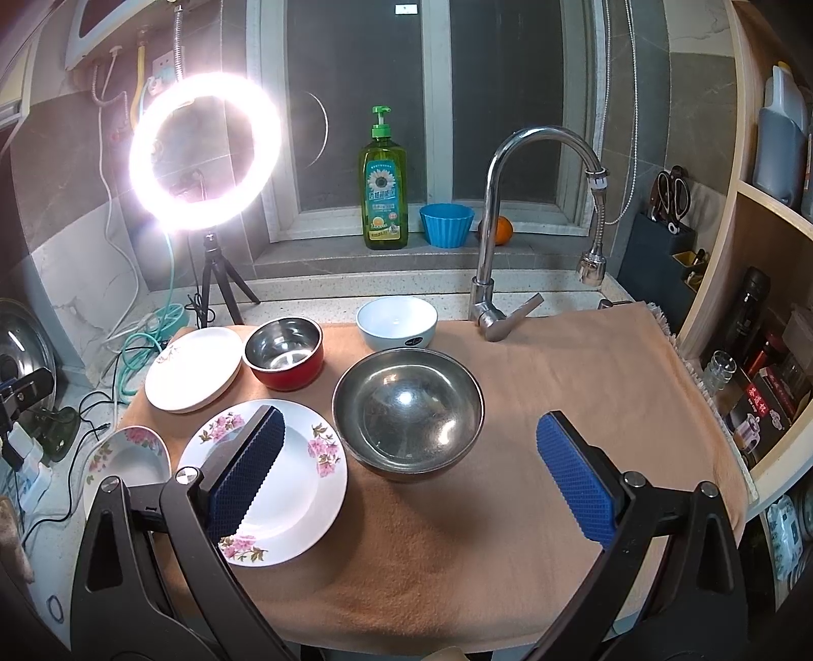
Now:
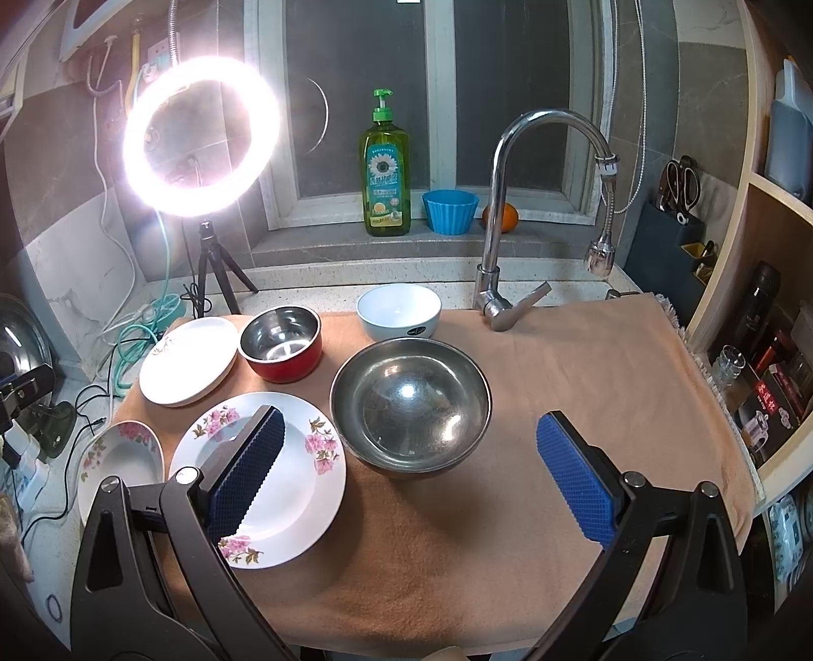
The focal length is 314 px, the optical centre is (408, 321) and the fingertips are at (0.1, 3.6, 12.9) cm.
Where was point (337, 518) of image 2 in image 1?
[338, 518]
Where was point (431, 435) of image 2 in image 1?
[428, 439]
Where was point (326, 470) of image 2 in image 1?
[328, 473]
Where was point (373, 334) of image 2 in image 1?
[372, 344]
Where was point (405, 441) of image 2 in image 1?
[403, 445]
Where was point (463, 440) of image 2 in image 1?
[458, 443]
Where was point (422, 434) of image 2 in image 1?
[419, 438]
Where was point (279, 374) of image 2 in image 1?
[283, 383]
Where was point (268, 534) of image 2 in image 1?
[272, 533]
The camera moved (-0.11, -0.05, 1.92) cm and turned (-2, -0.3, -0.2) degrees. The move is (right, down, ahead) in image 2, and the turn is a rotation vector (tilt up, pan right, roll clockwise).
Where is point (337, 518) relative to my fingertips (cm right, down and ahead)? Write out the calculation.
Same point in image 1: (338, 518)
Lens distortion: noticeable, but triangulation still works here
Corrected for the turn = (338, 518) rotated by (2, 0.3, 0.2) degrees = (341, 503)
Disparity in y = 503 - 518 = -15 px
Pixels from centre = 503 - 321 = 182 px
Depth = (focal length × move down - pixels from centre × move ahead) / disparity = (314 × (-0.05) - 182 × 1.92) / (-15) = (-15.7 - 349.44) / (-15) = -365.14 / (-15) = 24.3 cm
Right of the camera ≈ -6.6 cm
Down from the camera ≈ 18.1 cm
From the fingertips = (right, down, depth) - fingertips = (-6.6, 18.1, 24.3) - (0.1, 3.6, 12.9) = (-6.7, 14.5, 11.4) cm
Between the fingers? no
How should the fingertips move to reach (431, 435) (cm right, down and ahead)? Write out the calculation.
Same point in image 1: (428, 439)
Lens distortion: small
Corrected for the turn = (428, 439) rotated by (2, 0.3, 0.2) degrees = (429, 427)
Disparity in y = 427 - 435 = -8 px, too small to triangulate
Depth by eye ≈ 28.1 cm
Right of the camera ≈ 2.2 cm
Down from the camera ≈ 10.7 cm
From the fingertips = (right, down, depth) - fingertips = (2.2, 10.7, 28.1) - (0.1, 3.6, 12.9) = (2.1, 7.1, 15.2) cm
Between the fingers? no
